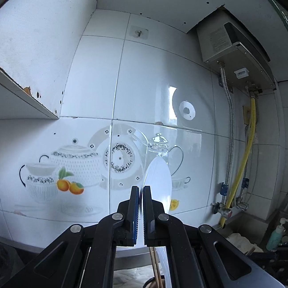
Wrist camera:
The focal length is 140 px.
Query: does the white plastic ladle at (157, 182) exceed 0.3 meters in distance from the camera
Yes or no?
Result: No
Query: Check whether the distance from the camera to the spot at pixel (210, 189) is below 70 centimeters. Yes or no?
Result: Yes
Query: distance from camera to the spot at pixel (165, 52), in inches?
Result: 14.0 inches
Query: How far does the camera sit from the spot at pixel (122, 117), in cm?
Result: 31.1 centimeters
